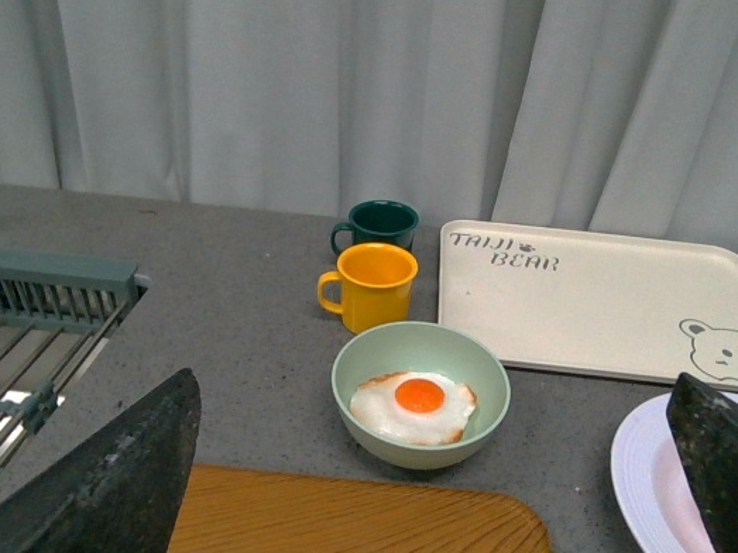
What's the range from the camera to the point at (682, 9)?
22.4 in
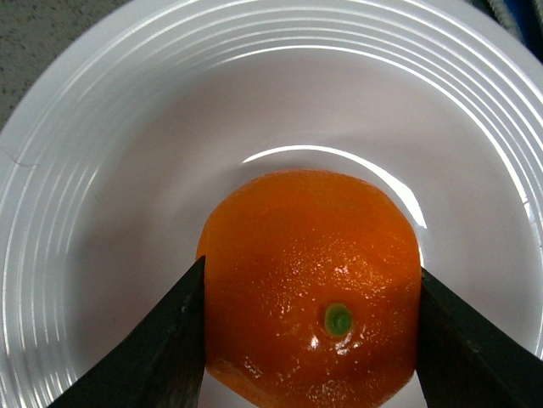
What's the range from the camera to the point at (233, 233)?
3.3 in
